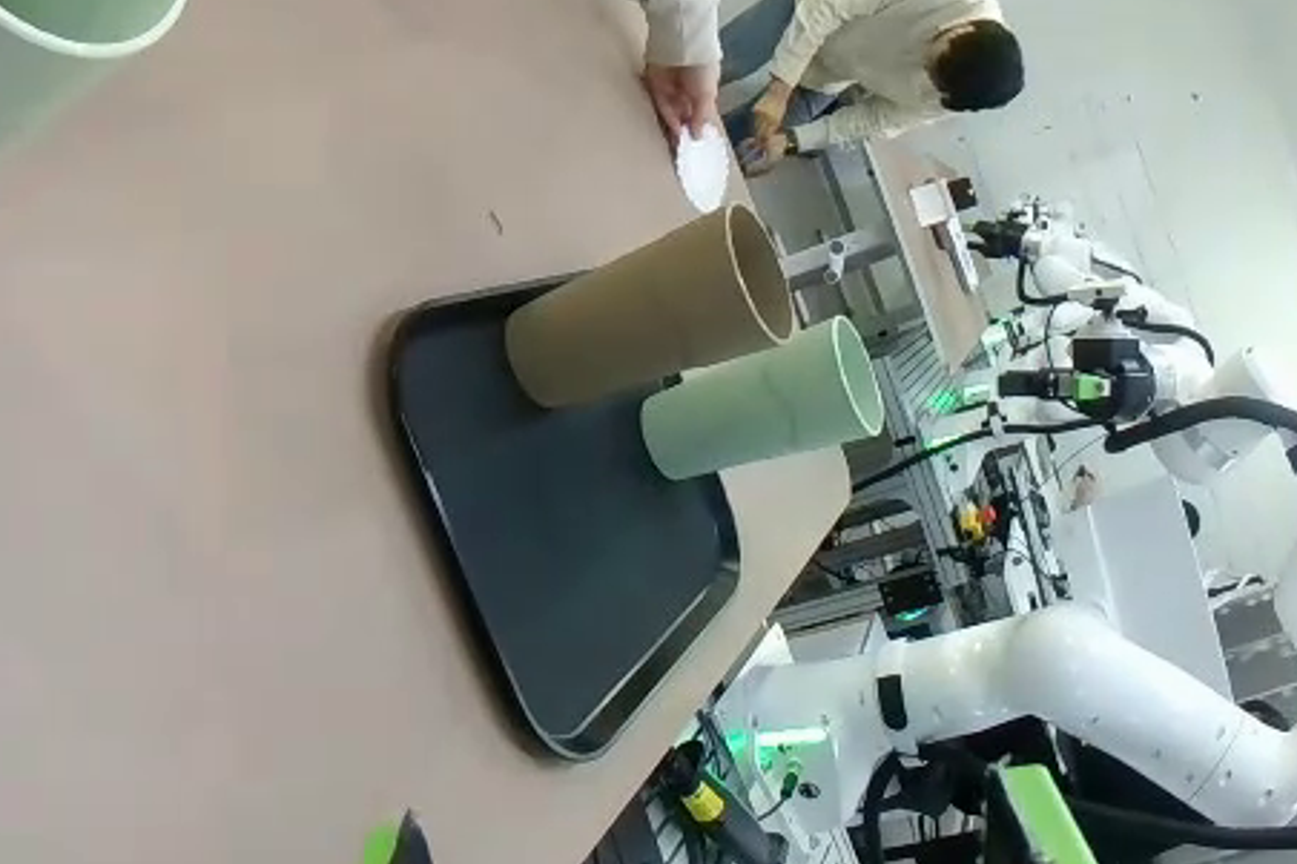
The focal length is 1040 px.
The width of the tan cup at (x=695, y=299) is 7.1 centimetres.
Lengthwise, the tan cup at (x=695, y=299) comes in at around 16.9 centimetres.
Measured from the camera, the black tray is 64.0 centimetres away.
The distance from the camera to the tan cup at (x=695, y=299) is 55.2 centimetres.
